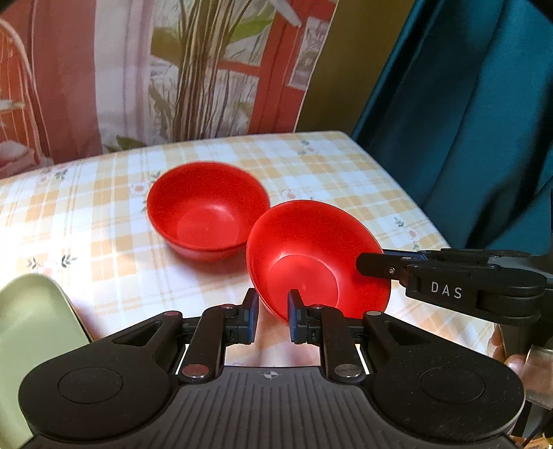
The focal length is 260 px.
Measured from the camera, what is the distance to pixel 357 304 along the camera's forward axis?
0.197 meters

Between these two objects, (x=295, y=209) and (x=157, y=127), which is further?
(x=157, y=127)

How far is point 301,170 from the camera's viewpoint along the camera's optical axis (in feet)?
1.296

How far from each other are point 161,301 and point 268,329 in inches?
3.97

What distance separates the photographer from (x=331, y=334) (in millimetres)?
82

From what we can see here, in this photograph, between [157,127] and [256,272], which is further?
[157,127]

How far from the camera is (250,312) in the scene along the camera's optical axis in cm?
11.2

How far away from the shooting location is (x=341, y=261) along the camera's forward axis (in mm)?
221

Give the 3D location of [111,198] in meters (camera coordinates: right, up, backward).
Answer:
(-0.198, 0.044, -0.276)

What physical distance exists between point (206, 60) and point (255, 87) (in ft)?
0.342

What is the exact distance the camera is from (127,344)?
0.071 meters

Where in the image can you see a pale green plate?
(31, 332)

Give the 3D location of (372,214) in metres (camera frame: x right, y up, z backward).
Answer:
(0.152, 0.030, -0.368)

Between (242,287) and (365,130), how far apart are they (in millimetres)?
598

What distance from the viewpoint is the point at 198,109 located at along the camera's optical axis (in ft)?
1.362

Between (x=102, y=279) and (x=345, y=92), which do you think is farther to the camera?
(x=345, y=92)

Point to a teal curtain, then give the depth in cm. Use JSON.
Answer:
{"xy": [467, 121], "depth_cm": 28.8}

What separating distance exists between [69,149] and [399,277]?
53.8 cm

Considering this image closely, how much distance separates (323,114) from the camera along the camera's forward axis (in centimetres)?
57.6
